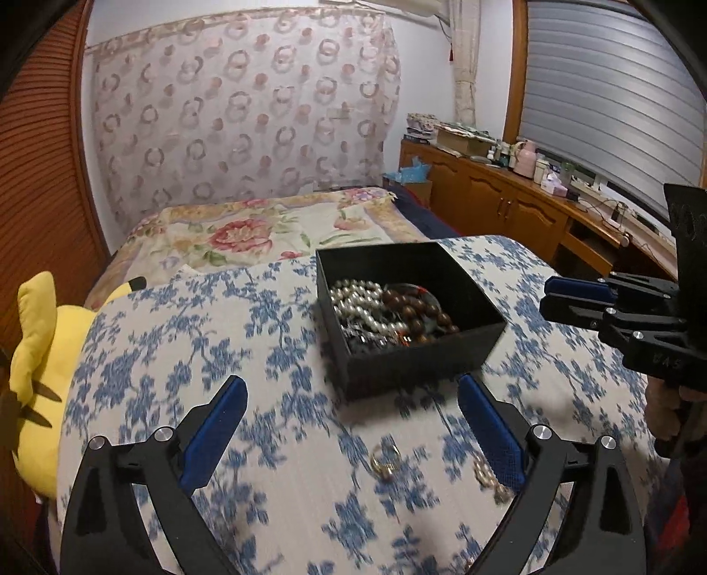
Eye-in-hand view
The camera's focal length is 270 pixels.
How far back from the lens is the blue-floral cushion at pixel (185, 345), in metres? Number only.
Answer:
0.218
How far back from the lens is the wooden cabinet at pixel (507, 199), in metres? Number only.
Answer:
1.268
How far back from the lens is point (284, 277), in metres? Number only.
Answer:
0.307
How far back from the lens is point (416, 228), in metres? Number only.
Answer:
1.102
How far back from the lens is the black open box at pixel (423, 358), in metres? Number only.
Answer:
0.177
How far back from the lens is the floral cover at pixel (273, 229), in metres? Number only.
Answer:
1.017
